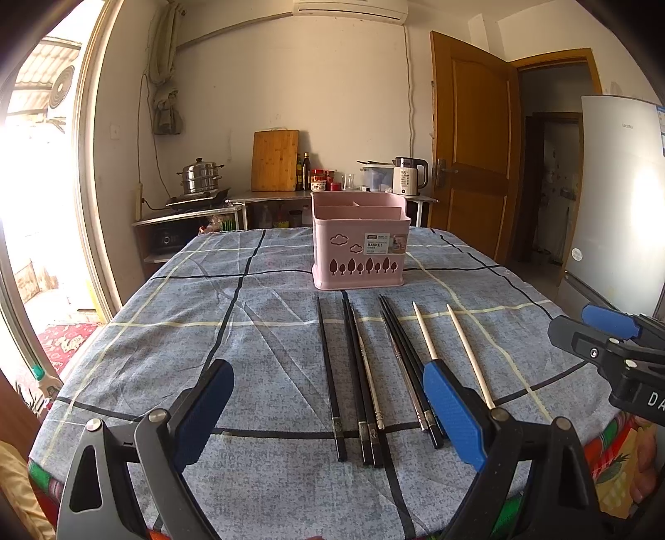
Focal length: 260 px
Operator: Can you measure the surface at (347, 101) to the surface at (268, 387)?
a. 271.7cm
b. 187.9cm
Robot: b. 187.9cm
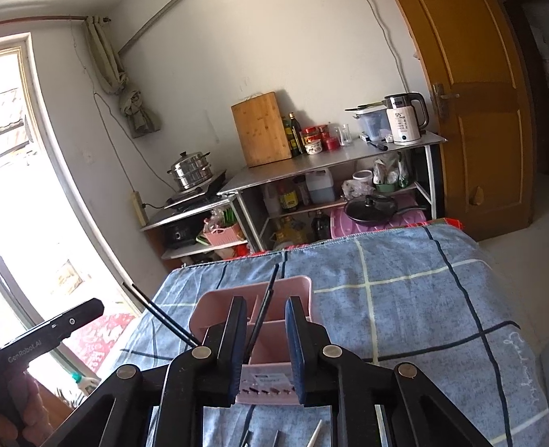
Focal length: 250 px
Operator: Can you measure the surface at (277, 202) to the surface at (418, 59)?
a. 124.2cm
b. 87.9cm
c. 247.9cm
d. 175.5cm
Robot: a. 124.2cm
